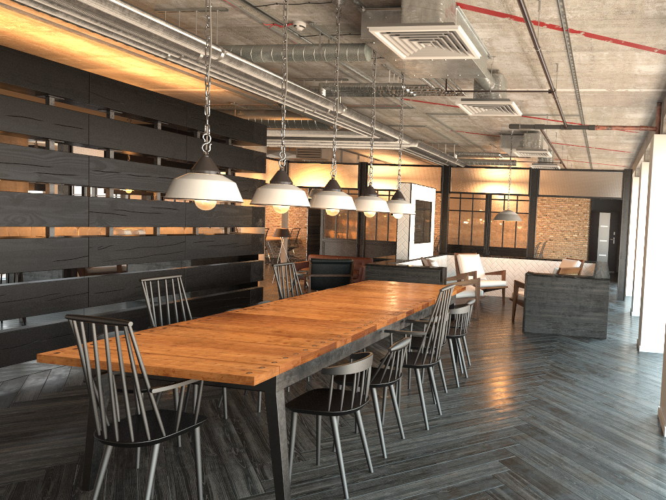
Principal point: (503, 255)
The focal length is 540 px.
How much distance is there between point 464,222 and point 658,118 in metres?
7.02

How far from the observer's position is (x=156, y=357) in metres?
2.62

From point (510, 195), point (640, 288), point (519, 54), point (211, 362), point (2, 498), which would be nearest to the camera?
point (211, 362)

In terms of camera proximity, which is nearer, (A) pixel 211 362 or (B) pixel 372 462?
(A) pixel 211 362

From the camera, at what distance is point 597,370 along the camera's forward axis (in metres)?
5.75

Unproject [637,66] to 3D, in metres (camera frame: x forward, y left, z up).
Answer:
(5.31, -1.29, 1.85)

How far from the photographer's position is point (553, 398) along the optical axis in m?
4.75

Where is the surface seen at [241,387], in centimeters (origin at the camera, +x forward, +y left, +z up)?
(265, 129, -65)

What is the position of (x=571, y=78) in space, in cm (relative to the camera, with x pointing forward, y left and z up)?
(584, -71, 191)

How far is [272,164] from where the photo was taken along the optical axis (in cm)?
1218

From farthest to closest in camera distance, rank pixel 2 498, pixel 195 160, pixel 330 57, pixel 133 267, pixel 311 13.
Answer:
1. pixel 195 160
2. pixel 133 267
3. pixel 330 57
4. pixel 311 13
5. pixel 2 498

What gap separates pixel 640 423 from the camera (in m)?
4.23

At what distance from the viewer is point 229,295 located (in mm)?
7167

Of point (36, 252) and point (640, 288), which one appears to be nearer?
point (36, 252)

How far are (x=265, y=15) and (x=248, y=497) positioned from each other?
3.59 m

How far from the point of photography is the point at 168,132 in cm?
601

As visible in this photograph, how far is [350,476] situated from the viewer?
3147mm

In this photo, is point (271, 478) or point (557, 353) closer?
point (271, 478)

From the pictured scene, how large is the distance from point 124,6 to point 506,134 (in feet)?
22.2

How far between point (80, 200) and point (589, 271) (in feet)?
26.6

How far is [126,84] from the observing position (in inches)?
215

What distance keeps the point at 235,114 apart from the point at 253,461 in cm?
627

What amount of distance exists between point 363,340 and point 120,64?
5.03 metres
